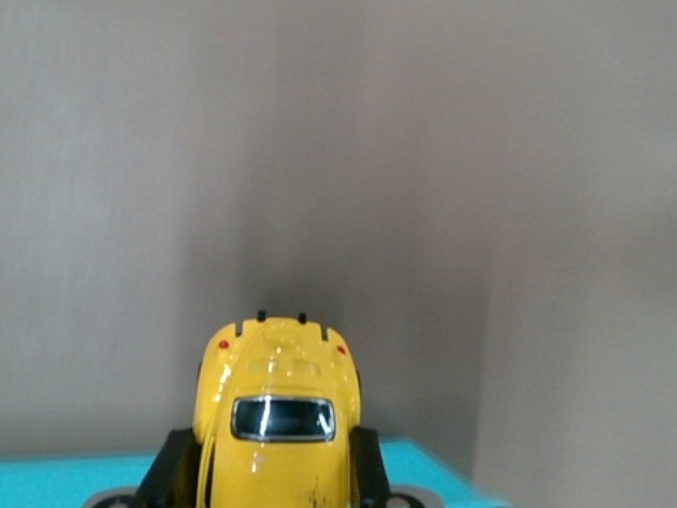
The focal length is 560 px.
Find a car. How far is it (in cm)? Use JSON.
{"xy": [276, 465], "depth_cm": 14.0}
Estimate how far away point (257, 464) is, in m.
0.140
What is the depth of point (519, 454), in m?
0.383
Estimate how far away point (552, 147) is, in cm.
37.2
